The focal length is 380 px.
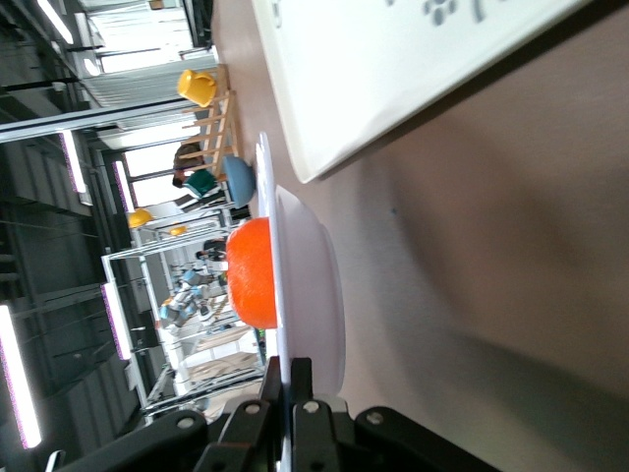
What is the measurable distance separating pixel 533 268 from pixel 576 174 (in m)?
0.04

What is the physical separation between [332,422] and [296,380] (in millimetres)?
30

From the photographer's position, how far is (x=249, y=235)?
210mm

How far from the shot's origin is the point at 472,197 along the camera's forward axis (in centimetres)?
16.1

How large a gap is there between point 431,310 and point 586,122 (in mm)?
134

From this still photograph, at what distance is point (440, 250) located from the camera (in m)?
0.19

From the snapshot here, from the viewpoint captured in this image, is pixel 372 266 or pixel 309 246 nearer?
pixel 309 246

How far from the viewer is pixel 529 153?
0.418 ft

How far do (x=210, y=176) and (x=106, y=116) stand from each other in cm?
42.0

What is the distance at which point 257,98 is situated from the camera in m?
0.61

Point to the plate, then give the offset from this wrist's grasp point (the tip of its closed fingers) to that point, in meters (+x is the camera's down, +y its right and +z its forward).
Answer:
(313,285), offset (-0.037, 0.009, 0.015)

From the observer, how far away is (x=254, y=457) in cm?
9.1

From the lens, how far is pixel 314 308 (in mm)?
176

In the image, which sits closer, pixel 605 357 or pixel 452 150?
pixel 605 357

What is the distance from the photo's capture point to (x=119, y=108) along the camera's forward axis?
118.4cm

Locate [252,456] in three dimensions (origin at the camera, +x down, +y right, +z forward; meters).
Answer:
(0.052, -0.015, 0.089)

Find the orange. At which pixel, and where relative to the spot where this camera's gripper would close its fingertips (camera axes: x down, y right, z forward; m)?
(253, 274), offset (-0.040, -0.023, 0.036)

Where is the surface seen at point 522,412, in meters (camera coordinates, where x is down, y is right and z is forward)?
(0.076, 0.089, 0.163)

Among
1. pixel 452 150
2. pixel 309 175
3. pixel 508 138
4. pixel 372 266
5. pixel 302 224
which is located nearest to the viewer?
pixel 508 138
